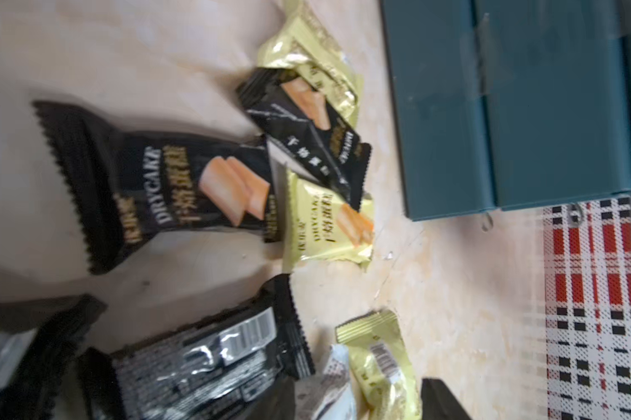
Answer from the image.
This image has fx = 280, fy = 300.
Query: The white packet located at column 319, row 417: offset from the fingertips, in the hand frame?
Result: Left 1.8 cm, down 5.1 cm, forward 2.5 cm
